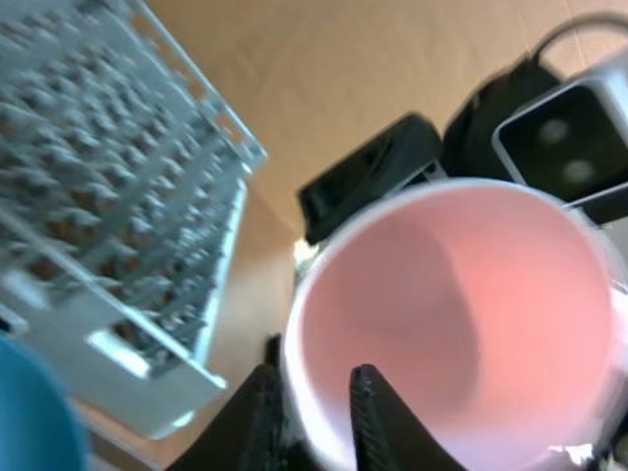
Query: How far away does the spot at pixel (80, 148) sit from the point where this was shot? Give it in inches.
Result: approximately 18.5 in
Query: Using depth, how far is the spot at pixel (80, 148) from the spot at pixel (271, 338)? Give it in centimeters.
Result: approximately 37.5 cm
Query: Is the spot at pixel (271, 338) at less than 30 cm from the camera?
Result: no
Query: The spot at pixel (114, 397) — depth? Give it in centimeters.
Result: approximately 34.8 cm
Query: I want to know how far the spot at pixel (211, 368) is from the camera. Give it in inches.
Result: approximately 20.0 in
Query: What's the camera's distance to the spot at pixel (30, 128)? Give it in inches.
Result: approximately 16.6 in
